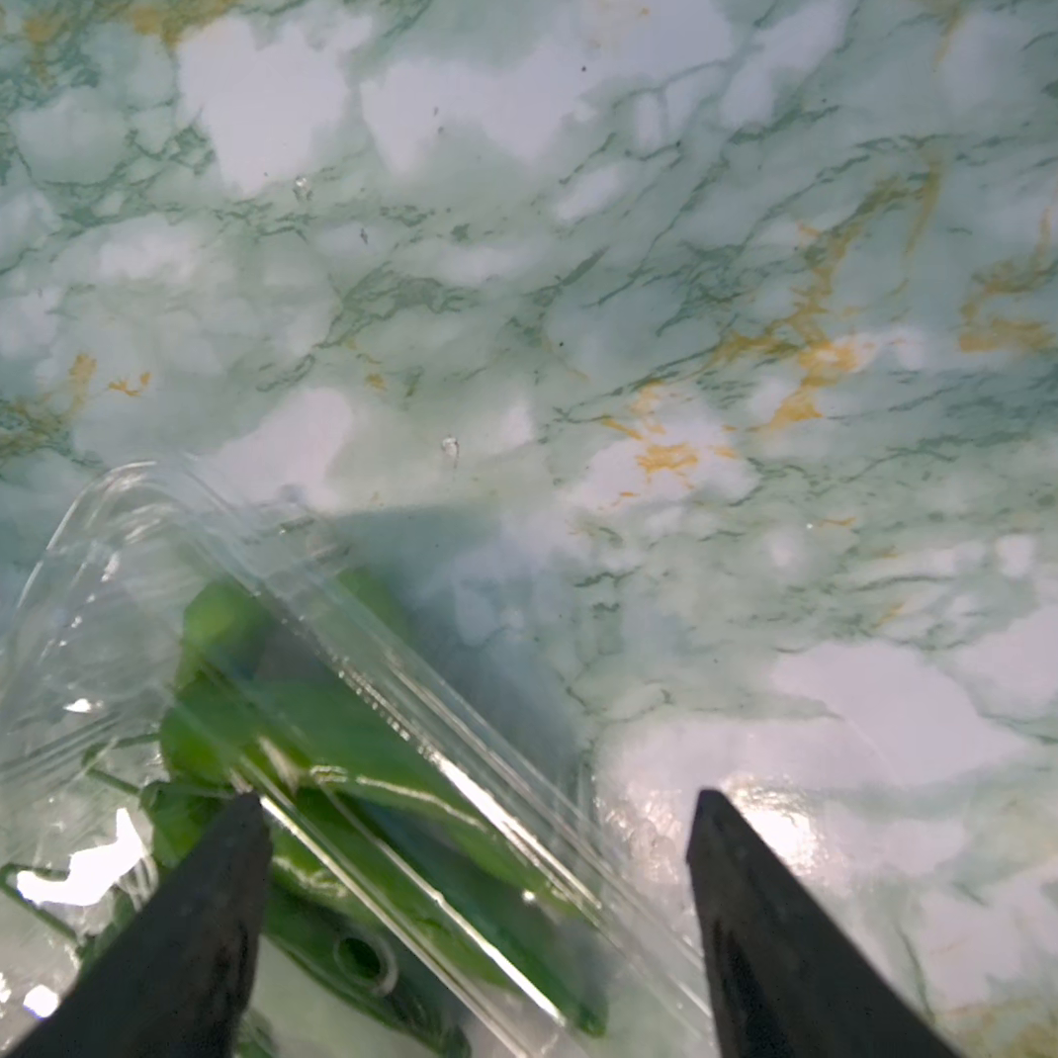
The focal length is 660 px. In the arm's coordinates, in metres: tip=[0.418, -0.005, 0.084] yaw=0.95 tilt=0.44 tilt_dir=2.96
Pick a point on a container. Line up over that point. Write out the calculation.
Container: pixel (525, 936)
Spot straight below the gripper: (514, 653)
Offset right in the picture ≈ 0.004 m
Offset up in the picture ≈ -0.065 m
Picture right, in the arm's axes = (cos(yaw), sin(yaw)) = (cos(0.95), sin(0.95)) = (0.582, 0.813)
Picture up, in the arm's axes = (-sin(yaw), cos(yaw)) = (-0.813, 0.582)
Move = offset right × picture right + offset up × picture up = 0.004 × (0.582, 0.813) + (-0.065) × (-0.813, 0.582) = (0.055, -0.035) m
Goal = tip + move = (0.418, -0.005) + (0.055, -0.035) = (0.473, -0.040) m
Distance to move = √(0.055² + (-0.035)²) = 0.065 m
Lined up before moving (within 0.02 m)? 0.065 ≥ 0.02, so no
